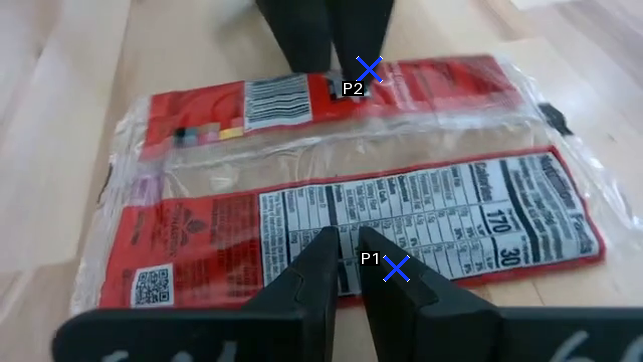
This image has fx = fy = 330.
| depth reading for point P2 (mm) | 130 |
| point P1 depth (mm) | 74 |
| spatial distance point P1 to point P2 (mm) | 85 |
